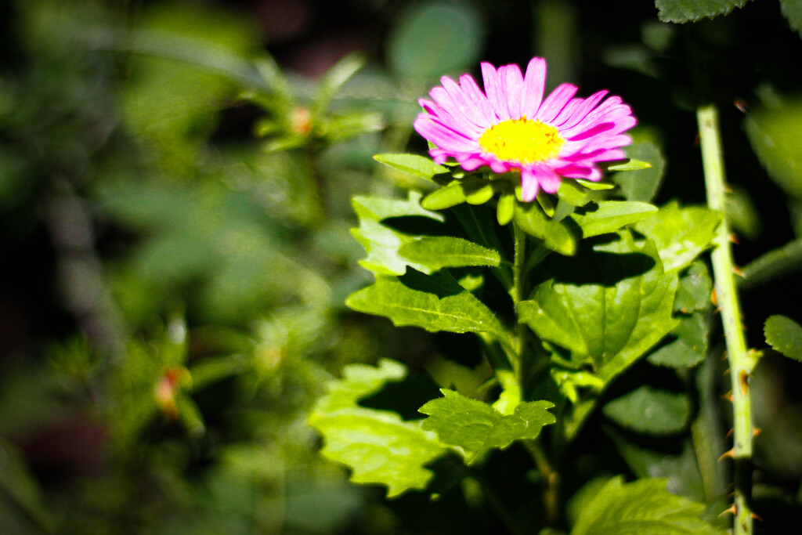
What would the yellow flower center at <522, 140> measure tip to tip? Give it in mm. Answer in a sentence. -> From one end to the other, the yellow flower center at <522, 140> is roughly 25 mm.
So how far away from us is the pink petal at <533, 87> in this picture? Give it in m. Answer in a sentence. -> The camera is separated from the pink petal at <533, 87> by 0.246 m.
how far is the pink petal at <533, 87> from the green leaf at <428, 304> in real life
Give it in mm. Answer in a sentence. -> A straight line from the green leaf at <428, 304> to the pink petal at <533, 87> would be 78 mm long.
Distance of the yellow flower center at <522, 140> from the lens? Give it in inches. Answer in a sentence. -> The depth of the yellow flower center at <522, 140> is 9.2 in.
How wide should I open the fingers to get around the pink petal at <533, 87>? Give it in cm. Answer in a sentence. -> Edge to edge, the pink petal at <533, 87> spans 0.6 cm.
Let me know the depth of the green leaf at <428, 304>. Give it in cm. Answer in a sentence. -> The camera is separated from the green leaf at <428, 304> by 21.5 cm.
